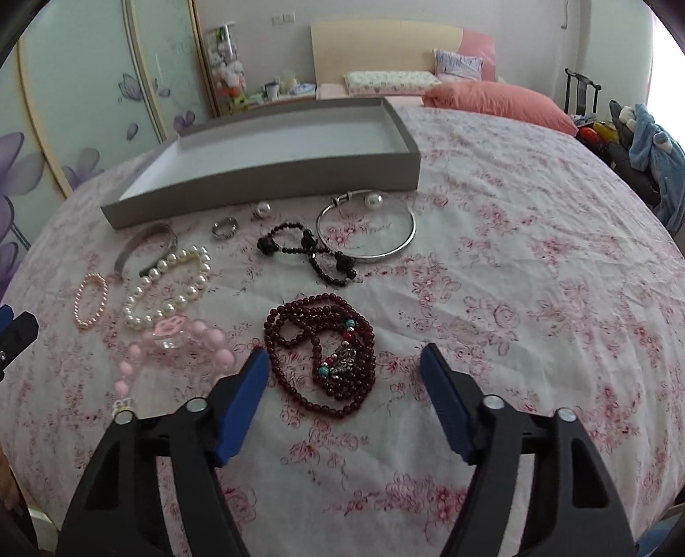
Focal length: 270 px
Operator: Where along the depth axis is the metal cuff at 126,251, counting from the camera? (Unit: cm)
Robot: 19.8 cm.
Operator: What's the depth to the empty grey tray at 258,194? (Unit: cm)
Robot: 20.9 cm, roughly.
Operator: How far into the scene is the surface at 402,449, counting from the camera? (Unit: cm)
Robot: Maybe 9.6 cm.
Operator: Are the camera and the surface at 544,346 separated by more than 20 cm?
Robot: No.
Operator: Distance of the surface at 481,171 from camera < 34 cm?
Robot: Yes.
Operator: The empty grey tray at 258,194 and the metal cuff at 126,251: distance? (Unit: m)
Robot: Roughly 0.145 m.
